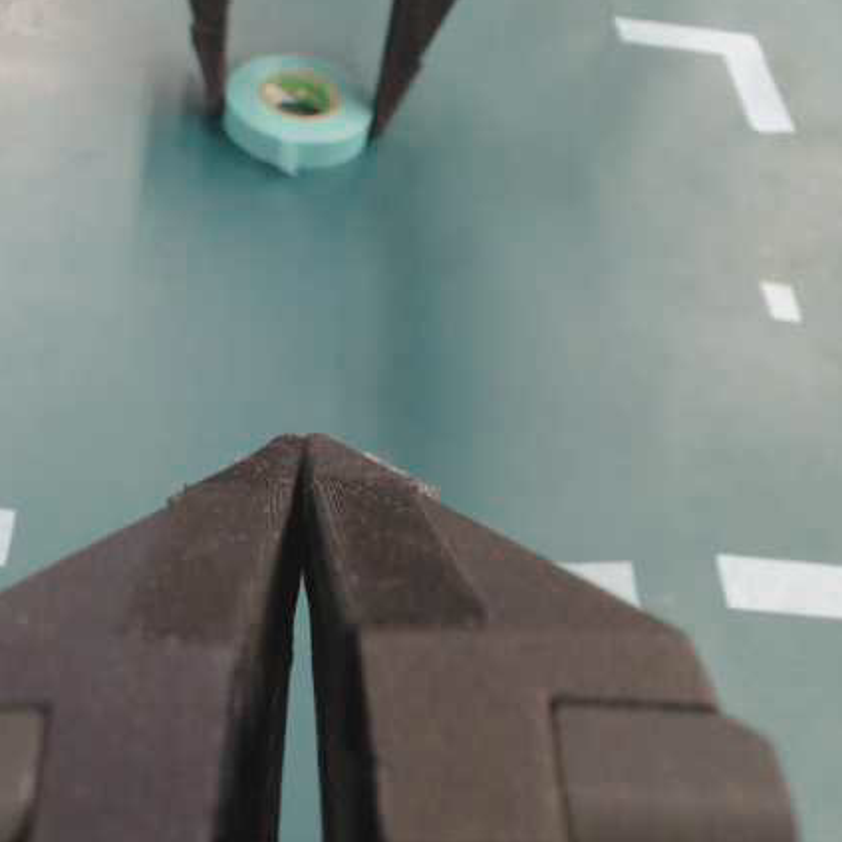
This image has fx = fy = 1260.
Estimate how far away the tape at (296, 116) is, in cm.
46.1
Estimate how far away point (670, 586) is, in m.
0.347
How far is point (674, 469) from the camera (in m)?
0.375
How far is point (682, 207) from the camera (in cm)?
46.2
